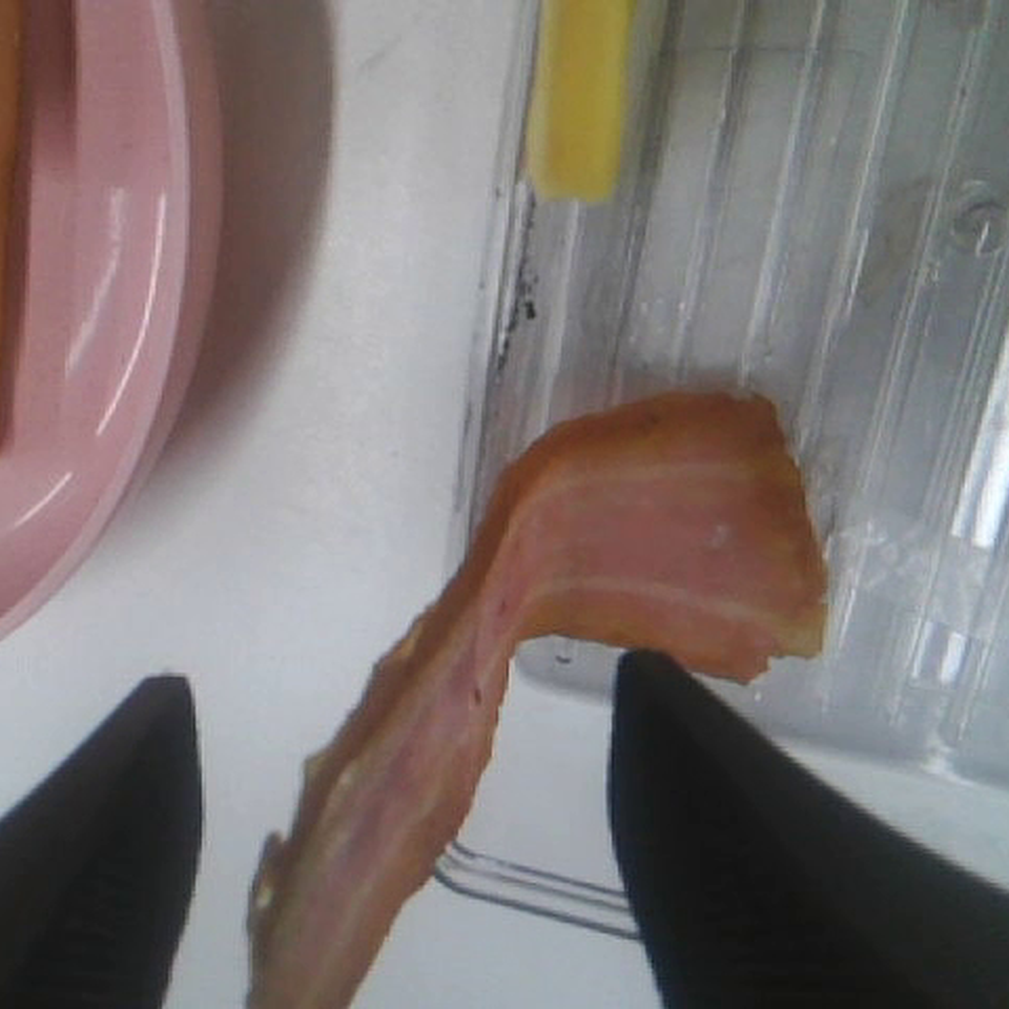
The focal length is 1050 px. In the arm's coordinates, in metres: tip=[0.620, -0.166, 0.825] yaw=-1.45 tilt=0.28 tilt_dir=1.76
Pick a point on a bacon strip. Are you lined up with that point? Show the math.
Bacon strip: pixel (637, 568)
Where the gripper would land: (386, 739)
Error right in the image ≈ 0.025 m
Error up in the image ≈ -0.006 m, ignoring height (the point only appears above the landing spot because of the viewpoint)
Image right, in the arm's axes = (cos(yaw), sin(yaw)) = (cos(-1.45), sin(-1.45)) = (0.121, -0.993)
Image up, in the arm's axes = (-sin(yaw), cos(yaw)) = (0.993, 0.121)
Move = error right * image right + error up * image up = 0.025 * (0.121, -0.993) + (-0.006) * (0.993, 0.121) = (-0.003, -0.026) m
Target = tip + move = (0.620, -0.166) + (-0.003, -0.026) = (0.617, -0.192) m
Length of the move = sqrt((-0.003)^2 + (-0.026)^2) = 0.026 m
Lined up (within 0.02 m)? 0.026 >= 0.02, so no
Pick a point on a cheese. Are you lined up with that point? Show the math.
Cheese: pixel (581, 93)
Where the gripper would land: (386, 739)
Error right in the image ≈ 0.016 m
Error up in the image ≈ 0.070 m
Image right, in the arm's axes = (cos(yaw), sin(yaw)) = (cos(-1.45), sin(-1.45)) = (0.121, -0.993)
Image up, in the arm's axes = (-sin(yaw), cos(yaw)) = (0.993, 0.121)
Move = error right * image right + error up * image up = 0.016 * (0.121, -0.993) + 0.070 * (0.993, 0.121) = (0.071, -0.007) m
Target = tip + move = (0.620, -0.166) + (0.071, -0.007) = (0.691, -0.173) m
Length of the move = sqrt(0.071^2 + (-0.007)^2) = 0.071 m
Lined up (within 0.02 m)? 0.071 >= 0.02, so no
